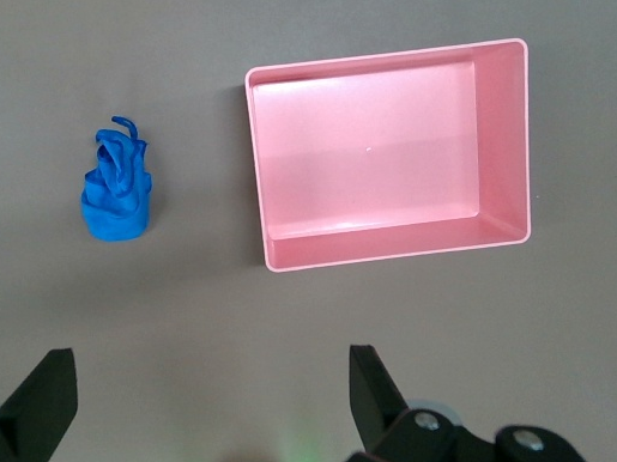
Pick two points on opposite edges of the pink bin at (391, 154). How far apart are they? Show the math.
True size ≈ 33.4 cm
Opposite edges: (256, 170), (528, 140)
Apparent size = √((528 - 256)² + (170 - 140)²) = 274 px
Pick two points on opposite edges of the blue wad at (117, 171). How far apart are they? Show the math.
True size ≈ 16.7 cm
Opposite edges: (111, 241), (123, 117)
Apparent size = √((123 - 111)² + (241 - 117)²) = 125 px
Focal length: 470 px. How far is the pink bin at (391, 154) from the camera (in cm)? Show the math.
Depth = focal length · true size / apparent size = 470 · 33.4 / 274 = 57.3 cm
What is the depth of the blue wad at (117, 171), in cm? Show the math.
Depth = focal length · true size / apparent size = 470 · 16.7 / 125 = 62.8 cm
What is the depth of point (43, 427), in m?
0.125
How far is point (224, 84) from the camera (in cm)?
61.3
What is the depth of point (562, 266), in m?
0.660
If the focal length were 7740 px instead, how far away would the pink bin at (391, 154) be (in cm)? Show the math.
Depth = focal length · true size / apparent size = 7740 · 33.4 / 274 = 943.5 cm
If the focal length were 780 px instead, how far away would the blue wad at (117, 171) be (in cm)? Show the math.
Depth = focal length · true size / apparent size = 780 · 16.7 / 125 = 104.2 cm
